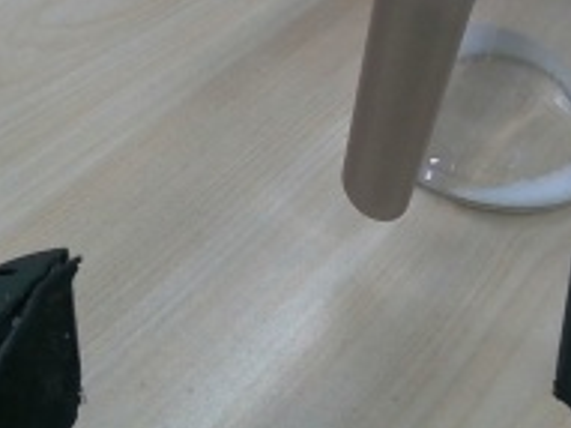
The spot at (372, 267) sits 17.4 centimetres from the camera.
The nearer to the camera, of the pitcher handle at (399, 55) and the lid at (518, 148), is the pitcher handle.
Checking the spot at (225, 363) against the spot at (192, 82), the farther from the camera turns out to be the spot at (192, 82).
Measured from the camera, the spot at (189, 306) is 16.5 centimetres away.
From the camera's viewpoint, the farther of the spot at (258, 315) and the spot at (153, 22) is the spot at (153, 22).
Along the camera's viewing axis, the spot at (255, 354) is 15.7 centimetres out.
